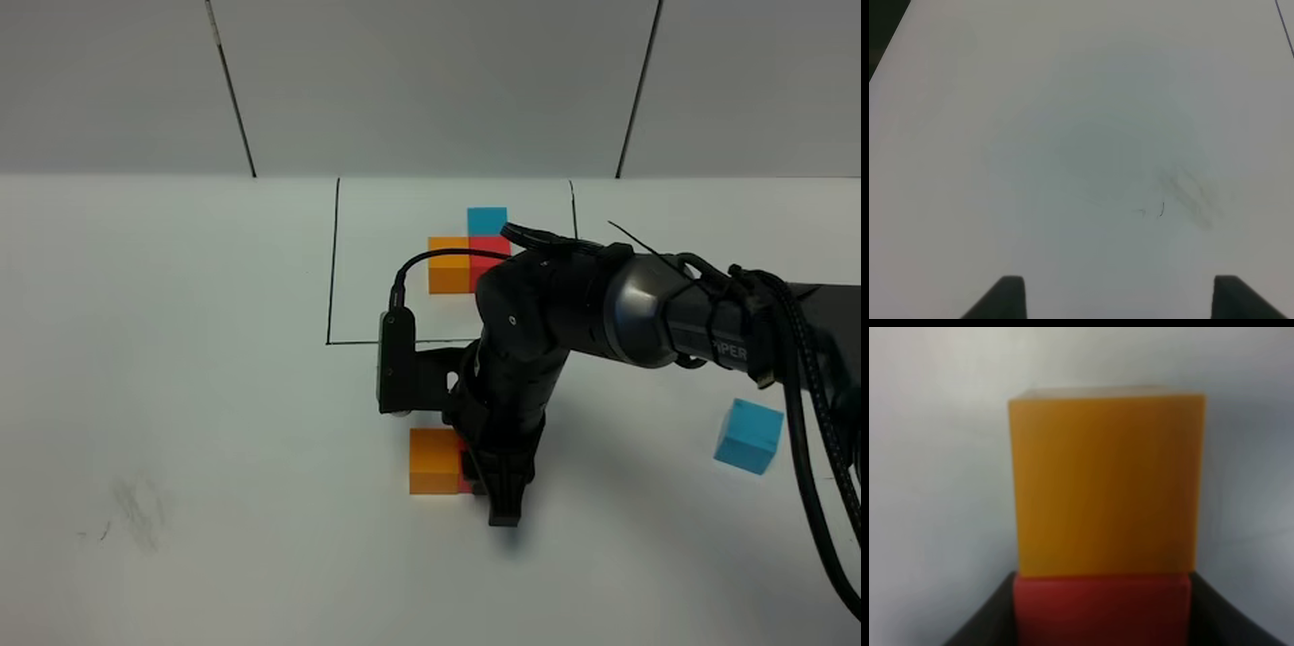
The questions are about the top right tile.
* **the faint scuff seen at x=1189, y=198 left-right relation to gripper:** right
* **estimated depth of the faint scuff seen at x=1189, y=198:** 15 inches
